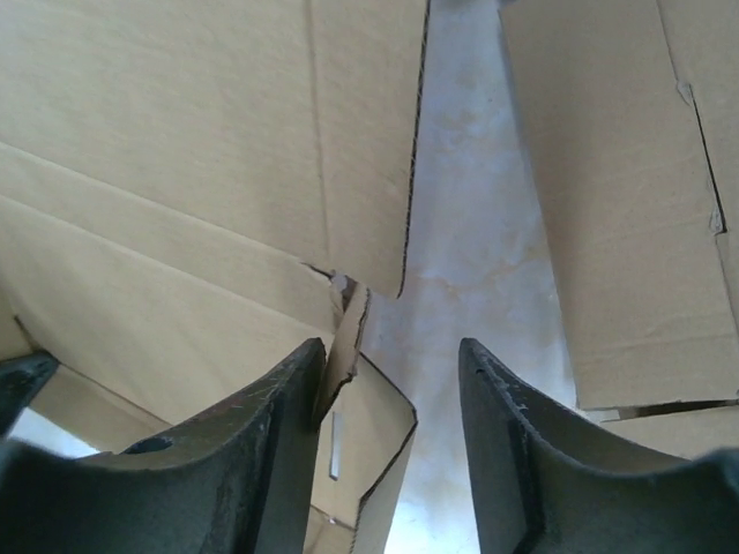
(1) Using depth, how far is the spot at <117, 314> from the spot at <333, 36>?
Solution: ~18.2 cm
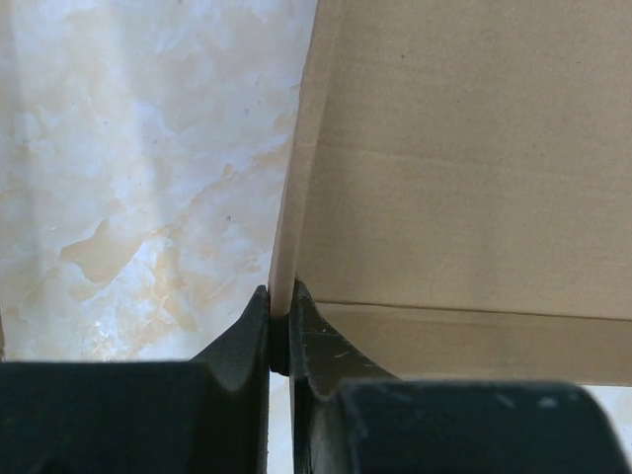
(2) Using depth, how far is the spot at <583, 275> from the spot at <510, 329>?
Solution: ~3.5 cm
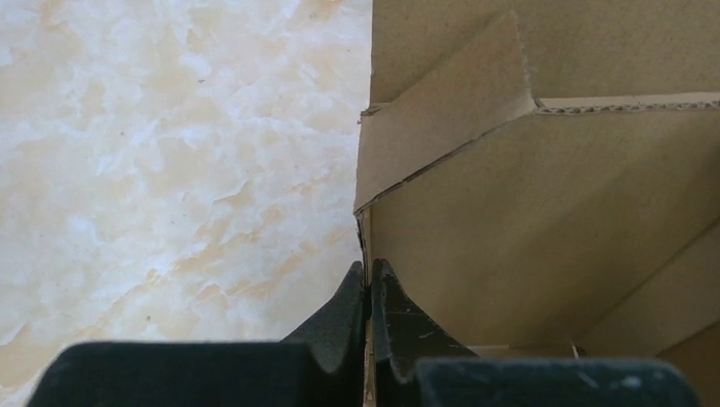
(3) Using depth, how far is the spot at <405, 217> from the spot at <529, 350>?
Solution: ~17.1 cm
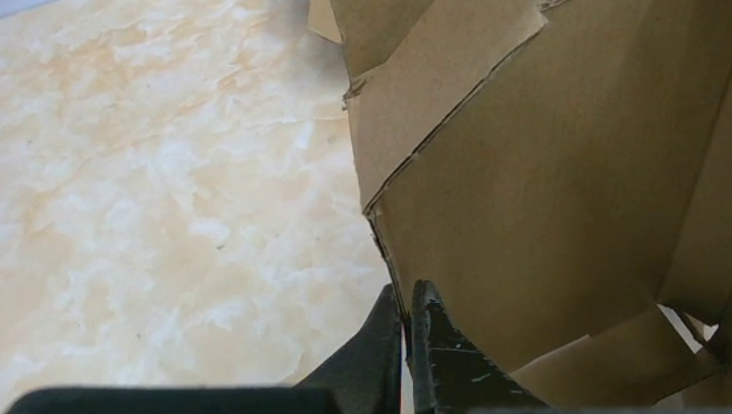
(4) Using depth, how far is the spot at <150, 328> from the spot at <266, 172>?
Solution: ~11.6 cm
